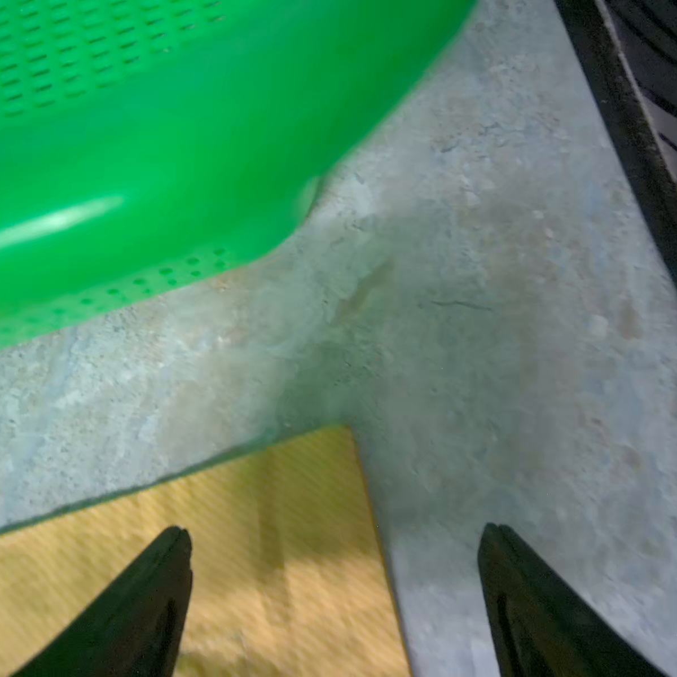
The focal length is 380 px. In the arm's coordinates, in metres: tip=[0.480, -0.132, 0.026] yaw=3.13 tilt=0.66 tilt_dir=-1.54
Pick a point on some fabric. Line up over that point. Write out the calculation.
Fabric: at (293, 610)
Going straight down, the gripper lands at: (330, 527)
Offset right in the image ~ -0.012 m
Offset up in the image ~ -0.023 m
Image right, in the arm's axes = (cos(yaw), sin(yaw)) = (cos(3.13), sin(3.13)) = (-1.000, 0.012)
Image up, in the arm's axes = (-sin(yaw), cos(yaw)) = (-0.012, -1.000)
Move = offset right * image right + offset up * image up = -0.012 * (-1.000, 0.012) + (-0.023) * (-0.012, -1.000) = (0.012, 0.023) m
Target = tip + move = (0.480, -0.132) + (0.012, 0.023) = (0.492, -0.109) m
Length of the move = sqrt(0.012**2 + 0.023**2) = 0.026 m
Lined up before moving (within 0.02 m)? 0.026 >= 0.02, so no
